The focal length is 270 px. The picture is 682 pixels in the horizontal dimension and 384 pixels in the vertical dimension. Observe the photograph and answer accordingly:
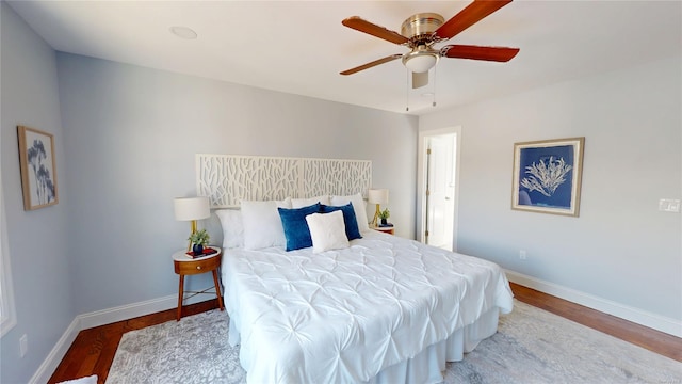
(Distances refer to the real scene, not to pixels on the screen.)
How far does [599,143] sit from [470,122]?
1479mm

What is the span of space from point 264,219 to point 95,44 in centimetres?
198

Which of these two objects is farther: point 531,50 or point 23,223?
point 531,50

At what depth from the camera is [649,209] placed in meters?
2.51

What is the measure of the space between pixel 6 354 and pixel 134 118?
1.94 meters

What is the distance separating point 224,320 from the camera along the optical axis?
255 centimetres

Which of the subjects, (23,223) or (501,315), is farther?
(501,315)

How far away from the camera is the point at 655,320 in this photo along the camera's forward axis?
248 cm

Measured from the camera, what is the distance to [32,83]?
73.2 inches

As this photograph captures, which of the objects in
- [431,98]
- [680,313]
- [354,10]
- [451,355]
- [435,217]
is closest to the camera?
[354,10]

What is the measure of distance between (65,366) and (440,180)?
5.14m

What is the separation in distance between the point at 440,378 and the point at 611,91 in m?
3.18

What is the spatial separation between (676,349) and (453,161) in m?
3.59

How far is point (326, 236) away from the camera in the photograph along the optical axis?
262 cm

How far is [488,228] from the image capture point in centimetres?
378

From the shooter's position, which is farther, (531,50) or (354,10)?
(531,50)

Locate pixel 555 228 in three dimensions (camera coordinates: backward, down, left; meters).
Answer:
(-3.12, 0.43, -2.52)

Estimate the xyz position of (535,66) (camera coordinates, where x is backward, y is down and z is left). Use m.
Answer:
(-2.56, -1.20, -1.87)

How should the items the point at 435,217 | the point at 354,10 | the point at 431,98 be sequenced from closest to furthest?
1. the point at 354,10
2. the point at 431,98
3. the point at 435,217

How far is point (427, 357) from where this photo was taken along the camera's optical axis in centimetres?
181

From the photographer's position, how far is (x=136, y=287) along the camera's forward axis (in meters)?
2.64

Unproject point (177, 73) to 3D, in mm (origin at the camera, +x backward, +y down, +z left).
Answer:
(-2721, -1214, 1671)

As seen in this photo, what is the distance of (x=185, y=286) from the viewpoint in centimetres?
285
